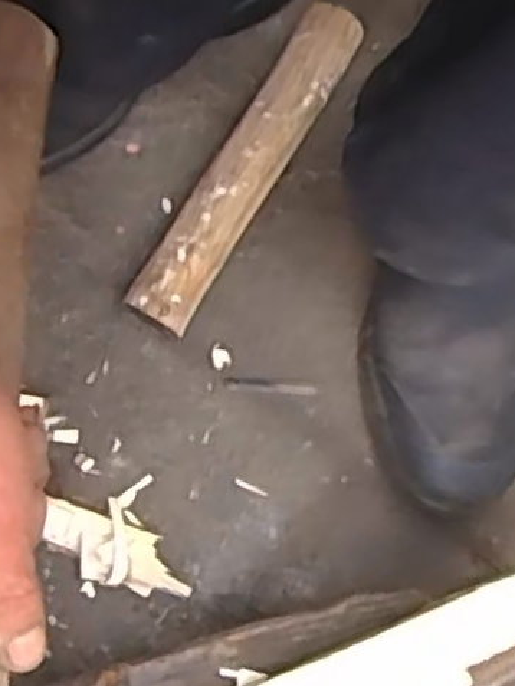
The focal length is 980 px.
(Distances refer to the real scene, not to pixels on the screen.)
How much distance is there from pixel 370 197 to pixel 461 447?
0.140m

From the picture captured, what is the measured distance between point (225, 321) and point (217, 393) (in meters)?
0.042

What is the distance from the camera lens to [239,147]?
55.0 cm

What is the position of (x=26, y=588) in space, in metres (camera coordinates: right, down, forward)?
(-0.082, 0.087, 0.343)

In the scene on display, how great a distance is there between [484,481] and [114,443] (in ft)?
0.623

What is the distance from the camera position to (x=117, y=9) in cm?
45.5

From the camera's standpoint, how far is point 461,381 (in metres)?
0.508

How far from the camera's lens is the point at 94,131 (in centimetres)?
56.9

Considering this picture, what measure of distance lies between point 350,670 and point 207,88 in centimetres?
35.7

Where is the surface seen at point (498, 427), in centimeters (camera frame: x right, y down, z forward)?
(11.9, 4.2, 50.8)

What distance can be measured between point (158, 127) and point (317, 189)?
103 mm

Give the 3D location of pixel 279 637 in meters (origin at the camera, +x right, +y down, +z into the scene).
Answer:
(0.009, 0.130, 0.438)

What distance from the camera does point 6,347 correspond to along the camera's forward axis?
1.298ft

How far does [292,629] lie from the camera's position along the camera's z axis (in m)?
0.440

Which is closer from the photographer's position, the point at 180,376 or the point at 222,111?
the point at 180,376

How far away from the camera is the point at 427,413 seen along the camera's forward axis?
1.652ft

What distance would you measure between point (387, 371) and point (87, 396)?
16.1cm

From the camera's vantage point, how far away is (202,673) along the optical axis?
430 mm

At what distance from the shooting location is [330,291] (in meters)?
0.567
